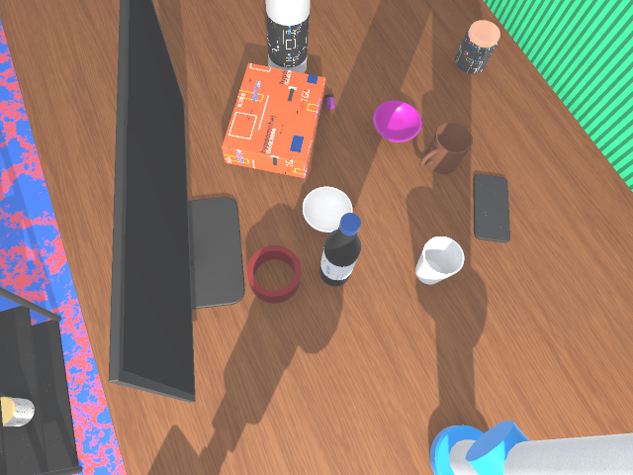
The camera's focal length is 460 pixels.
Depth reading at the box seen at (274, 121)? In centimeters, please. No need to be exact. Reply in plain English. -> The box seen at (274, 121) sits about 93 centimeters away.
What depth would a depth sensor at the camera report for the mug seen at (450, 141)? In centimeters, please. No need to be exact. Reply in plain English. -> Estimated at 99 centimeters.
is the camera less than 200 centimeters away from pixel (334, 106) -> Yes
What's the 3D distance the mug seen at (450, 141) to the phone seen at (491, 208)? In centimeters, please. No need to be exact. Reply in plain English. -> About 17 centimeters, straight-line.
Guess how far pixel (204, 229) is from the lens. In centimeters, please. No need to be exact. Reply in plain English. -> About 89 centimeters from the camera.
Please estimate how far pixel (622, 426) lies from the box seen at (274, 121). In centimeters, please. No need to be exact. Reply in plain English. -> Approximately 85 centimeters.
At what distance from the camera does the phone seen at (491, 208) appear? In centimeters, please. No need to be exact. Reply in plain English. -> Around 95 centimeters.
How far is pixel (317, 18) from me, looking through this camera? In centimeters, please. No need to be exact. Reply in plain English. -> Close to 113 centimeters.
